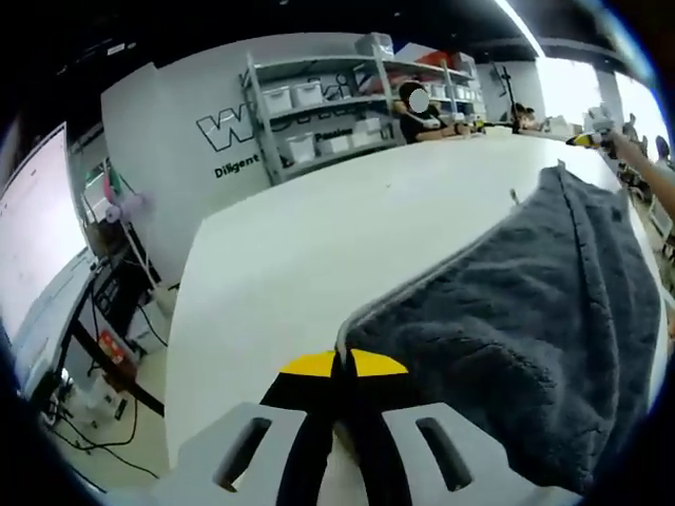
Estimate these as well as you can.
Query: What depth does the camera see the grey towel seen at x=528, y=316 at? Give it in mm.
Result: 116 millimetres
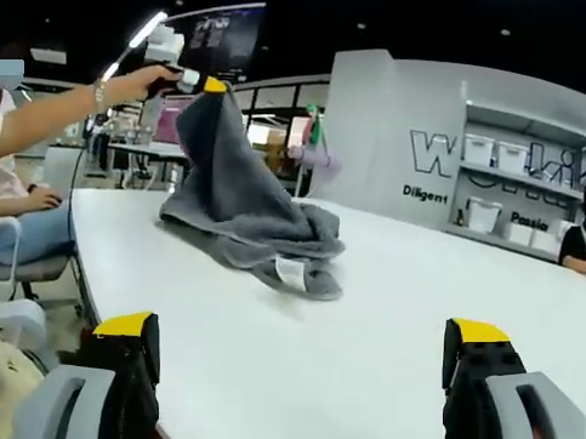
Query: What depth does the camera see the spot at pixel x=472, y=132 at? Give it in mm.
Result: 2110 millimetres
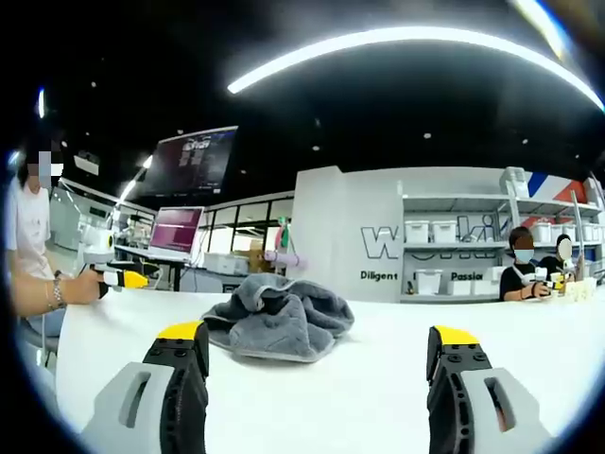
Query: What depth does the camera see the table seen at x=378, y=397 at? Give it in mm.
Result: 159 millimetres
